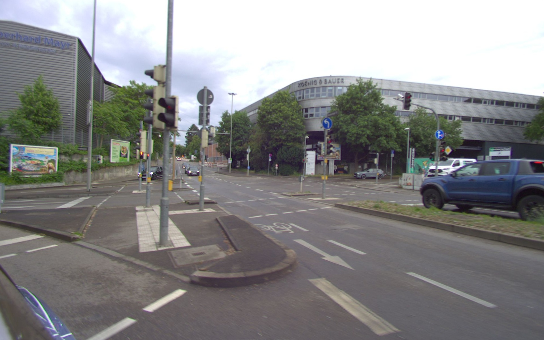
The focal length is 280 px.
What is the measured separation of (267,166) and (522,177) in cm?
4963

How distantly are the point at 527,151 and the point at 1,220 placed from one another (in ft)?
251

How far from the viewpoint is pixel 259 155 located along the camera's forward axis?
193 ft

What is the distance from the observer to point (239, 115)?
70808 mm

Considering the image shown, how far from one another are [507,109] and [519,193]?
6286 centimetres

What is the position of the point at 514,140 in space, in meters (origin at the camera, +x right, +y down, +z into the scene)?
(48.41, -5.47, 55.52)

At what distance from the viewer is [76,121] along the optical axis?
1377 inches

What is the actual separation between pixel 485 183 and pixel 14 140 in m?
38.2

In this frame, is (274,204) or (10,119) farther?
(10,119)

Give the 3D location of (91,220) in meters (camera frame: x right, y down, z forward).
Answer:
(-5.46, 1.55, 8.77)

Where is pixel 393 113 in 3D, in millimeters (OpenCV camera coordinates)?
(20623, -8823, 46505)

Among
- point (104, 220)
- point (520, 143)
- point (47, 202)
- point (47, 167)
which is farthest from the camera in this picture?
point (520, 143)

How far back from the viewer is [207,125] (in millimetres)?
9869

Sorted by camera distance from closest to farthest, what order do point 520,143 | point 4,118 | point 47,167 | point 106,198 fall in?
point 106,198 → point 47,167 → point 4,118 → point 520,143

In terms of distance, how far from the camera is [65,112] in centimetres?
3428

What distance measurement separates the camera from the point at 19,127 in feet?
88.1

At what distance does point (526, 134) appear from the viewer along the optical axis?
49.7 m

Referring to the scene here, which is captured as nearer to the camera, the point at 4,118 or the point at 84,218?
the point at 84,218

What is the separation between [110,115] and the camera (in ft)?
114

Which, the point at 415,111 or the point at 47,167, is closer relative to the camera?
the point at 47,167

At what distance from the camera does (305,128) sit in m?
51.8

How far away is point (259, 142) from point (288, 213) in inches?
1818

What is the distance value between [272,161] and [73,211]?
44.6 meters
